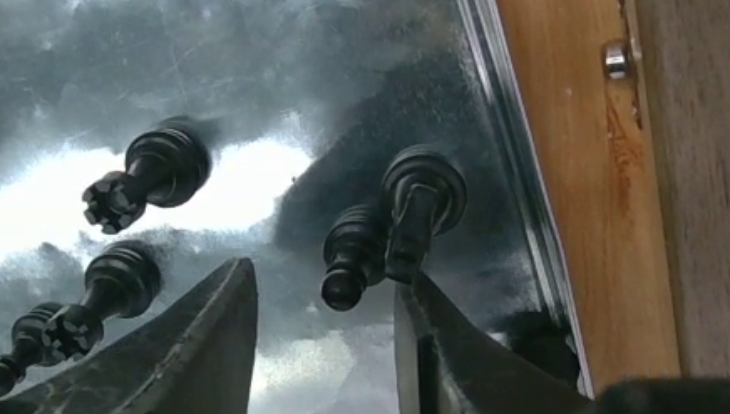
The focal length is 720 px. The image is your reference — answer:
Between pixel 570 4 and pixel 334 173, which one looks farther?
pixel 334 173

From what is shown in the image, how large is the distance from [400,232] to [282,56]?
1.80 inches

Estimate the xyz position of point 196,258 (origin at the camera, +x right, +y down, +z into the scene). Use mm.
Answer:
(-40, 12, 172)

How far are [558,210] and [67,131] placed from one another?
11.2cm

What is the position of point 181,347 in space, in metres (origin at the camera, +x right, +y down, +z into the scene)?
(-0.025, 0.019, 0.098)

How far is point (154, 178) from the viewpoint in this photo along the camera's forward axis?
0.151 meters

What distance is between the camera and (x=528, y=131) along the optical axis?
0.456 feet

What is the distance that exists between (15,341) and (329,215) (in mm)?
91

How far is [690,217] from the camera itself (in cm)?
12.3

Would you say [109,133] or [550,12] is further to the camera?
[109,133]

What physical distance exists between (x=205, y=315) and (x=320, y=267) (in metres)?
0.055

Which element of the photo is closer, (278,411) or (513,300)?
(513,300)

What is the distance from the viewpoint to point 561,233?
0.504 feet

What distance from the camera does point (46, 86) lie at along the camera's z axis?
16.2 cm

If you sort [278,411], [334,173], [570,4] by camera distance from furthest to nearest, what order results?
[278,411], [334,173], [570,4]

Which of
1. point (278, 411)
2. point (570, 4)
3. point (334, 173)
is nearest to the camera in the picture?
point (570, 4)

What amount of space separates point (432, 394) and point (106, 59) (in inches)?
4.32

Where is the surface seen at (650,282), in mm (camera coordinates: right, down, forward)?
(61, 16, 154)

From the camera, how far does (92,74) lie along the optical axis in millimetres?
159

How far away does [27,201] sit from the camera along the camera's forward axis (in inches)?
6.94

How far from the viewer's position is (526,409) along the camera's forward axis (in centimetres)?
7.4

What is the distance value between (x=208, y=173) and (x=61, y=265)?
0.052 meters

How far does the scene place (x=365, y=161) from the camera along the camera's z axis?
6.05 inches
